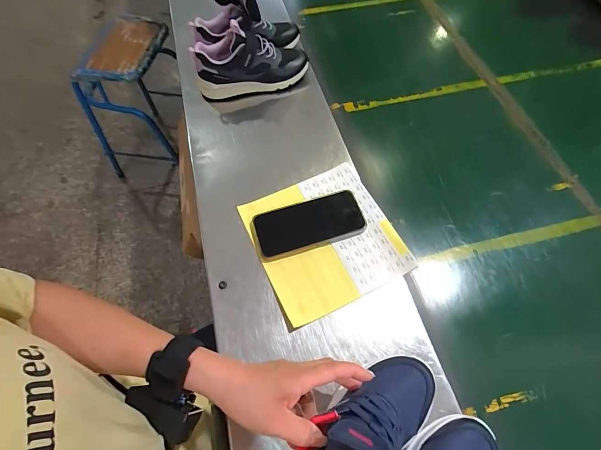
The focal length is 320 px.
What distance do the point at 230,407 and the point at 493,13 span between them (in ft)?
3.723

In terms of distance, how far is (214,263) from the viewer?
455mm

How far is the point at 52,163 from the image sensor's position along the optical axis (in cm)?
134.4

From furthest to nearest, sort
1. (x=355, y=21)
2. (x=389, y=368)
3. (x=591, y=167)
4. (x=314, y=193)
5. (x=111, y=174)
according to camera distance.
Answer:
1. (x=111, y=174)
2. (x=591, y=167)
3. (x=355, y=21)
4. (x=314, y=193)
5. (x=389, y=368)

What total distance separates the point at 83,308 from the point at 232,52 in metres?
0.472

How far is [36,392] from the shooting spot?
0.193 metres

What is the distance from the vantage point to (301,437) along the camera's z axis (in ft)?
0.908

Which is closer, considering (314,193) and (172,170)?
(314,193)

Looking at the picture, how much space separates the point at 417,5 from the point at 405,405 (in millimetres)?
960

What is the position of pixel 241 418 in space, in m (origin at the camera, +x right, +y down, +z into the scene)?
(-0.051, 0.168, 0.277)

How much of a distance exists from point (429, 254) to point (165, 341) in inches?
15.12

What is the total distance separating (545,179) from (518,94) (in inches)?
28.31

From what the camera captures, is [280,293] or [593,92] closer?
[280,293]

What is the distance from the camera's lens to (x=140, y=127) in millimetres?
1430

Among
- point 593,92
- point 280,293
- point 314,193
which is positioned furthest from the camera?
point 593,92

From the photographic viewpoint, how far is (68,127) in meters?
1.475

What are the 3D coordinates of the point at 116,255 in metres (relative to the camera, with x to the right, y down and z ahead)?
(-0.678, 0.114, 1.196)

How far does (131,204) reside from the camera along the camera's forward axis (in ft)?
4.295

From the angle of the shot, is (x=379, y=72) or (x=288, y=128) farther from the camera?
(x=379, y=72)

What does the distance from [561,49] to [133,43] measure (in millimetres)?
1367

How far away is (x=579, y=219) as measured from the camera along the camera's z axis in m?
0.514

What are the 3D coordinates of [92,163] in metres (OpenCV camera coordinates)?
(-0.872, -0.258, 1.369)

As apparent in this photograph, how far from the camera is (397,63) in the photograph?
1.080 m
